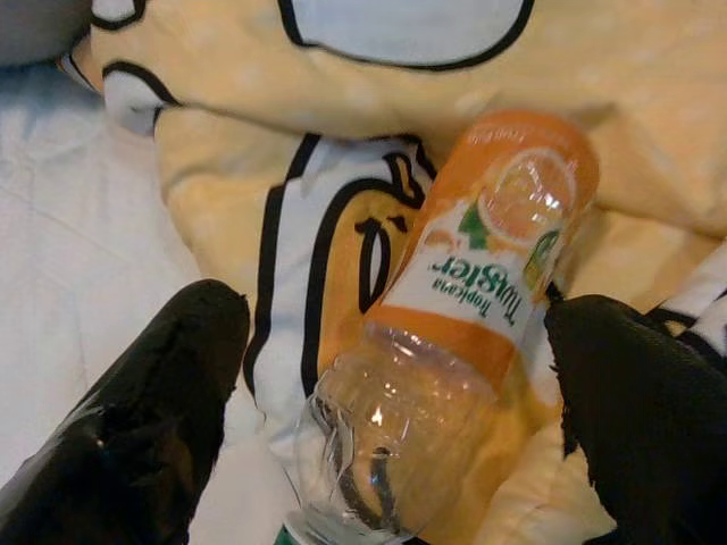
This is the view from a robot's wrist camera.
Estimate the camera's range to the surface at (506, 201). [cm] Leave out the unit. 15.7
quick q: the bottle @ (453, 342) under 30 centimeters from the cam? yes
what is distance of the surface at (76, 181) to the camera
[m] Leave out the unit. 0.272
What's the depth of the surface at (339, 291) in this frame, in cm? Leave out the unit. 18.2
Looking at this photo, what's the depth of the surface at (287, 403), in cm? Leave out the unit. 17.0
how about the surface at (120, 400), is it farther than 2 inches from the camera yes
